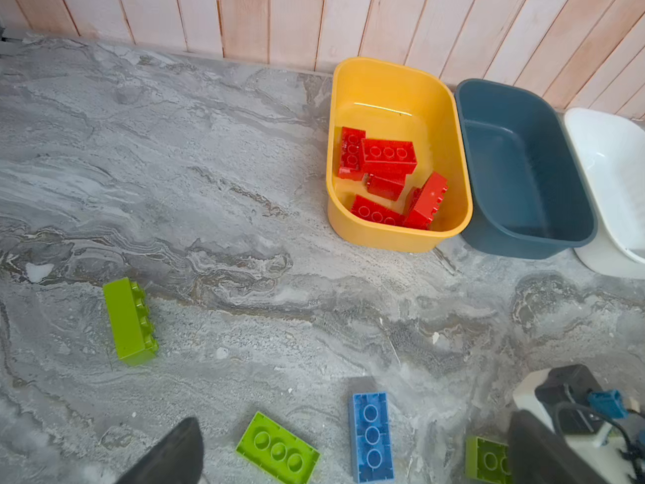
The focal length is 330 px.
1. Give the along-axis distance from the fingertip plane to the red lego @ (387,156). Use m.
Something like 0.317 m.
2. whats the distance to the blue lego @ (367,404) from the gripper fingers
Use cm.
The fingertips are 22.5 cm from the blue lego @ (367,404).
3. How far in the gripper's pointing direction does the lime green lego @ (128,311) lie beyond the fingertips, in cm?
The lime green lego @ (128,311): 15.8 cm.
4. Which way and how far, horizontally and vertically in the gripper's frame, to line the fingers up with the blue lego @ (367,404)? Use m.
To center the blue lego @ (367,404) on the tool axis, the gripper moves 0.009 m to the right and 0.173 m down.
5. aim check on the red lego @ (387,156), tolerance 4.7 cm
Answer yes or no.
yes
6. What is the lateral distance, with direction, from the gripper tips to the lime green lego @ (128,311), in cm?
Maybe 18.8 cm to the left.
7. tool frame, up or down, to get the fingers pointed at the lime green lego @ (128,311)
In the gripper's frame, the vertical direction toward the lime green lego @ (128,311) is down.
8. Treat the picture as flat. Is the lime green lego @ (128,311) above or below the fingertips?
In the picture, the lime green lego @ (128,311) is above the fingertips.
